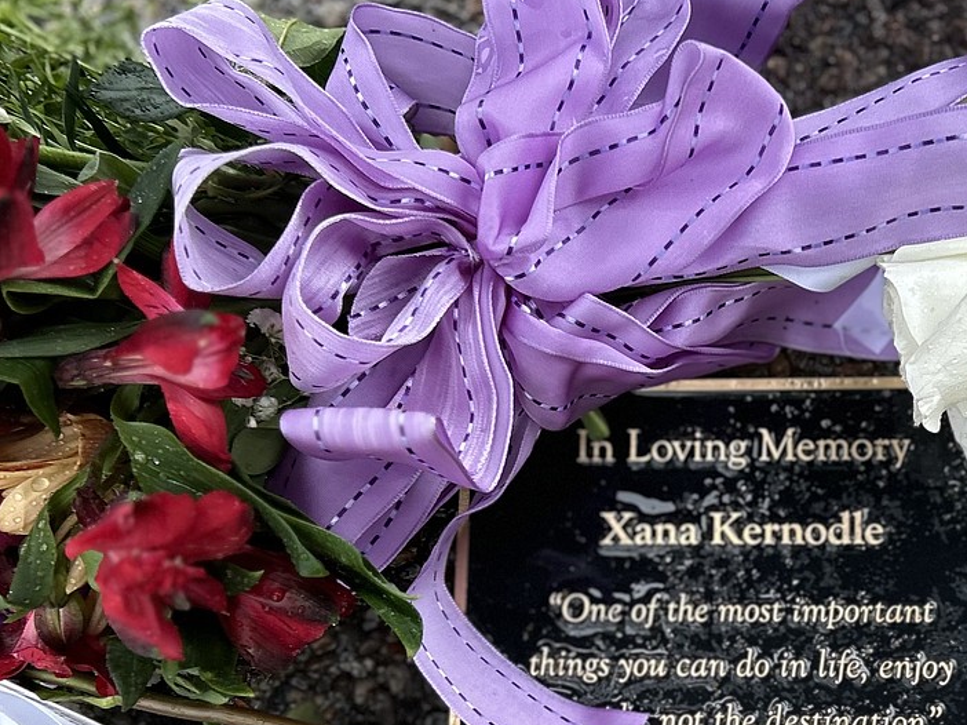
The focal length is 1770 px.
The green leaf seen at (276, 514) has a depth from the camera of 40.5 centimeters.
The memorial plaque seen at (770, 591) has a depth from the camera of 48.4 centimeters.
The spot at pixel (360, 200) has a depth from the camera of 42.2 centimeters.
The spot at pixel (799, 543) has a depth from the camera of 48.4 centimeters.
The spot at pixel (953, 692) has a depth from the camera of 47.6 centimeters.
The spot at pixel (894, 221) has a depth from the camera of 43.9 centimeters.
